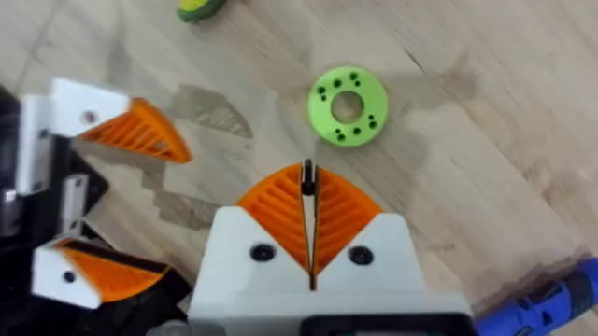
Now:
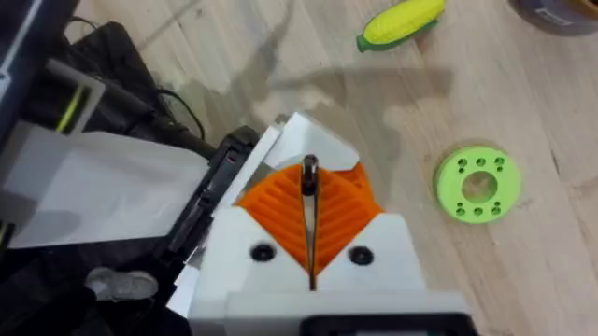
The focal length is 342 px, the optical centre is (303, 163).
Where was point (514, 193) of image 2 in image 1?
[383, 102]
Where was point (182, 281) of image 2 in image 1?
[32, 266]
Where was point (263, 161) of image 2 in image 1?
[45, 130]
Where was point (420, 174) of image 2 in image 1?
[295, 116]
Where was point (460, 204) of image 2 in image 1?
[338, 131]
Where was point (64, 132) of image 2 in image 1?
out of view
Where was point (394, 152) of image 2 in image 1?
[263, 104]
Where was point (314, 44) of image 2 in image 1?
[153, 33]
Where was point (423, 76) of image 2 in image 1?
[258, 24]
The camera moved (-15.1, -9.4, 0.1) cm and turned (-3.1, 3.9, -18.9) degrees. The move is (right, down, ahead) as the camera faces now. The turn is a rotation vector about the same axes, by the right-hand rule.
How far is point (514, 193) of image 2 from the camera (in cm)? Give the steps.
Same point in image 1: (383, 102)
Lens distortion: small
Corrected for the turn = (383, 102) rotated by (3.1, -3.9, 18.9) degrees = (378, 110)
Disparity in x = 378 - 514 = -136 px
Pixels from centre = 378 - 303 = 75 px
Depth = (focal length · move right - pixels from centre · move ahead) / disparity = (342 · (-15.1) - 75 · 0.1) / (-136) = (-5164.2 - 7.5) / (-136) = -5171.7 / (-136) = 38.0 cm
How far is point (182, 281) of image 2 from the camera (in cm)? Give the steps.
Same point in image 1: (32, 266)
Lens distortion: small
Corrected for the turn = (32, 266) rotated by (3.1, -3.9, 18.9) degrees = (-23, 151)
Disparity in x = -23 - 182 = -205 px
Pixels from centre = -23 - 303 = -326 px
Depth = (focal length · move right - pixels from centre · move ahead) / disparity = (342 · (-15.1) - (-326) · 0.1) / (-205) = (-5164.2 - (-32.6)) / (-205) = -5131.6 / (-205) = 25.0 cm
